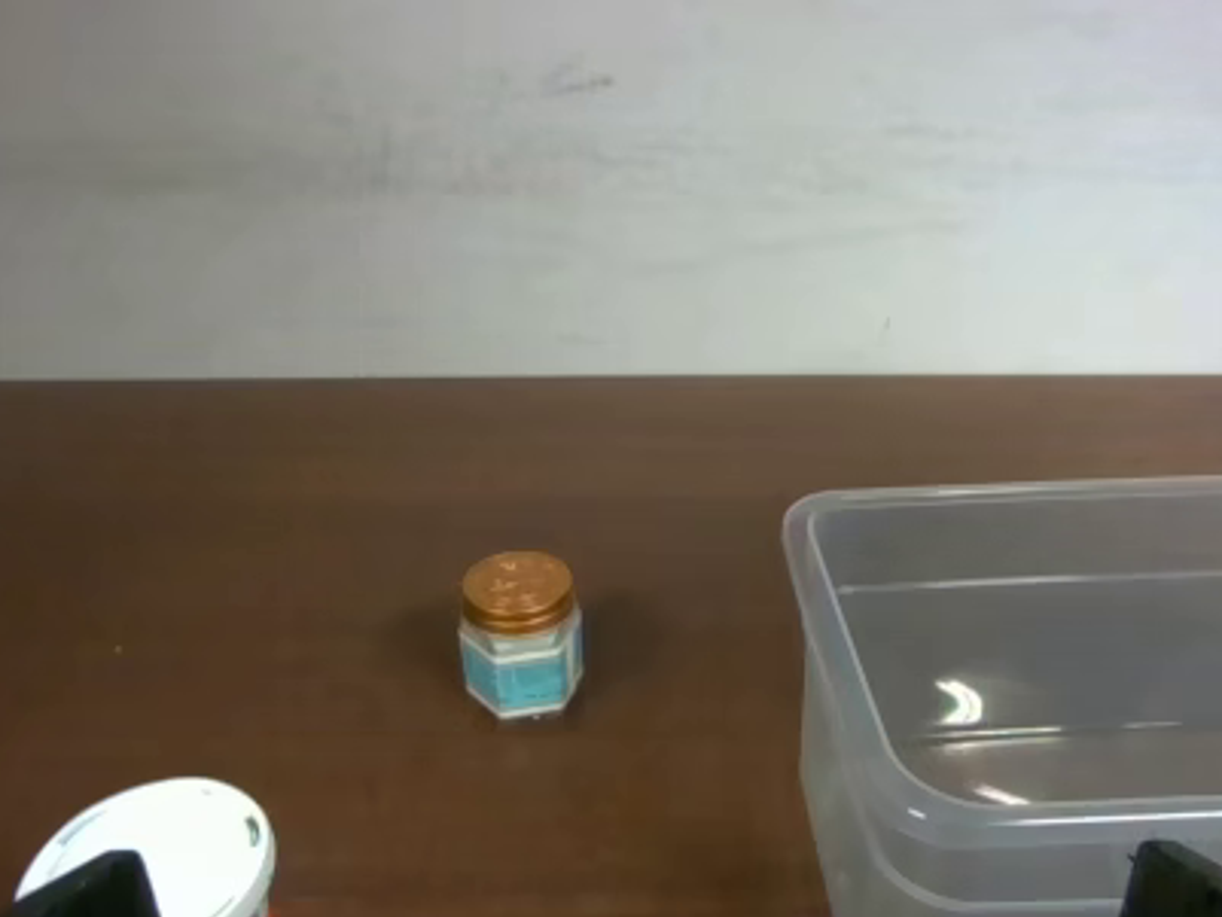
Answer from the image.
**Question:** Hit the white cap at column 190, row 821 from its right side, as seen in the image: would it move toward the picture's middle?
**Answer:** No.

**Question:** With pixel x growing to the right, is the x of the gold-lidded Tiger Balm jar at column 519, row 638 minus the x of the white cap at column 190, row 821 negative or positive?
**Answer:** Positive.

